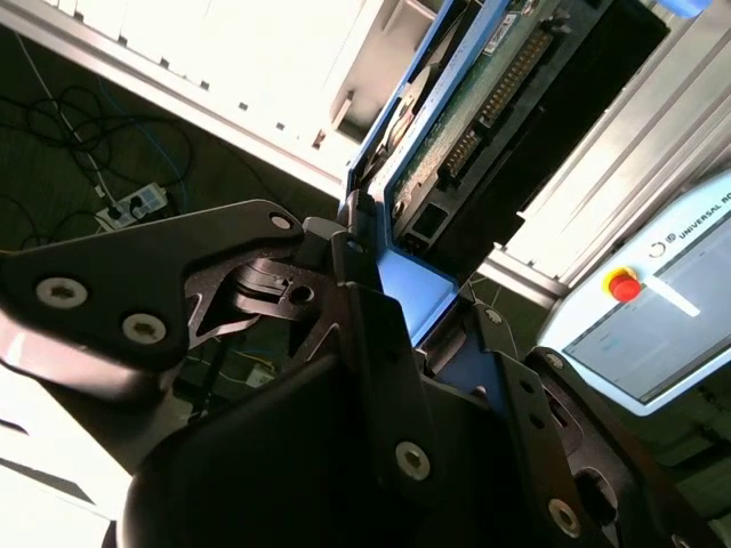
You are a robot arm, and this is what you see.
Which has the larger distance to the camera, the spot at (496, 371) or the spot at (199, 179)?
spot at (199, 179)
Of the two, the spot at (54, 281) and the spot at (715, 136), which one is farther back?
spot at (715, 136)
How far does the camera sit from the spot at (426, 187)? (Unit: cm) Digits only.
13.2
